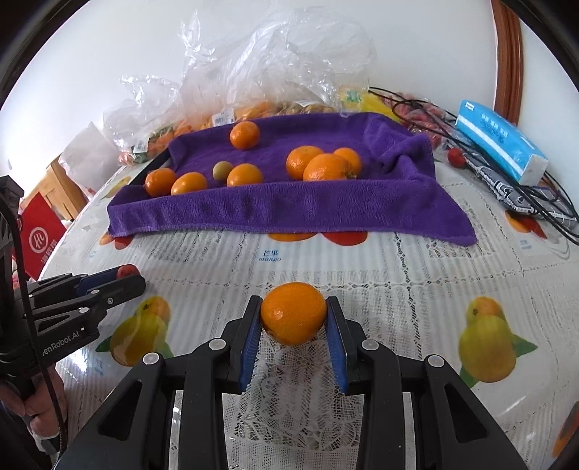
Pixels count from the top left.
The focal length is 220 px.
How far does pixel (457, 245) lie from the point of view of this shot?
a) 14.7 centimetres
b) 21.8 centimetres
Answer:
a
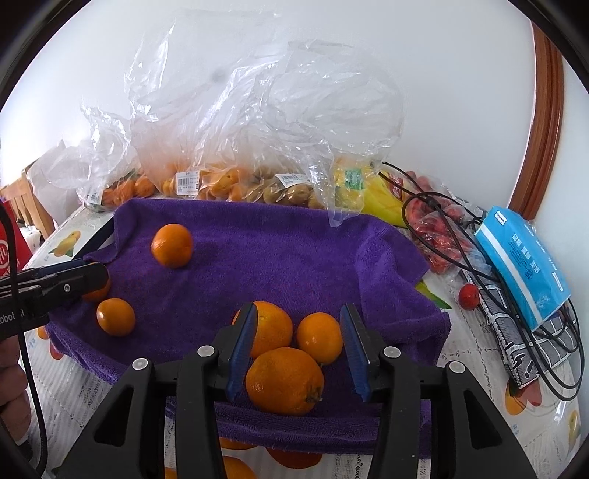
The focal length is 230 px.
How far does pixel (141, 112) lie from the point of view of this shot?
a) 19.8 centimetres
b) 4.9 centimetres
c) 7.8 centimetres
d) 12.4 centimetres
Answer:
d
